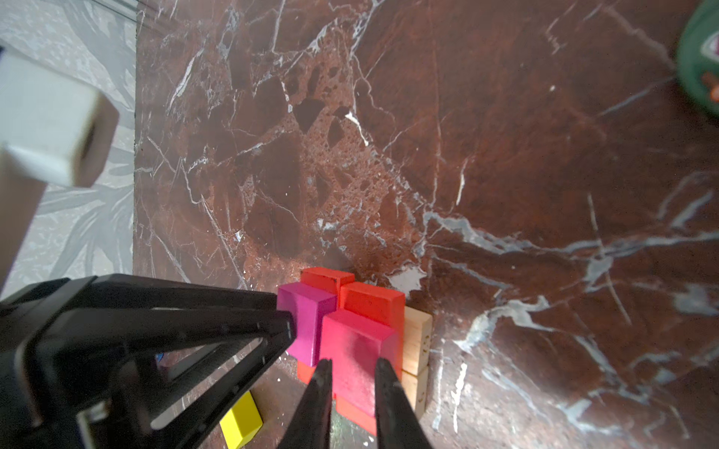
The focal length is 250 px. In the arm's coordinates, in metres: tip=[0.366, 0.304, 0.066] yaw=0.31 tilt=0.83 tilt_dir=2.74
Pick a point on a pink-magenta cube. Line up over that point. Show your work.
Pink-magenta cube: pixel (354, 334)
Going straight down, the gripper lands at: (360, 362)
Error right in the image ≈ -0.003 m
Error up in the image ≈ 0.010 m
Image right, in the arm's axes = (cos(yaw), sin(yaw)) = (cos(0.31), sin(0.31)) = (0.952, 0.305)
Image up, in the arm's axes = (-sin(yaw), cos(yaw)) = (-0.305, 0.952)
Move = error right * image right + error up * image up = -0.003 * (0.952, 0.305) + 0.010 * (-0.305, 0.952) = (-0.006, 0.009) m
Target = tip + move = (0.366, 0.304) + (-0.006, 0.009) = (0.360, 0.313) m
Distance to move = sqrt((-0.006)^2 + 0.009^2) = 0.011 m
Lined up before the move (within 0.02 m)? 0.011 < 0.02, so yes
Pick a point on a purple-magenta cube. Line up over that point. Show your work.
Purple-magenta cube: pixel (307, 311)
Going straight down, the gripper lands at: (360, 362)
Error right in the image ≈ -0.031 m
Error up in the image ≈ 0.014 m
Image right, in the arm's axes = (cos(yaw), sin(yaw)) = (cos(0.31), sin(0.31)) = (0.952, 0.305)
Image up, in the arm's axes = (-sin(yaw), cos(yaw)) = (-0.305, 0.952)
Move = error right * image right + error up * image up = -0.031 * (0.952, 0.305) + 0.014 * (-0.305, 0.952) = (-0.034, 0.004) m
Target = tip + move = (0.366, 0.304) + (-0.034, 0.004) = (0.332, 0.308) m
Distance to move = sqrt((-0.034)^2 + 0.004^2) = 0.034 m
Lined up before the move (within 0.02 m)? 0.034 >= 0.02, so no
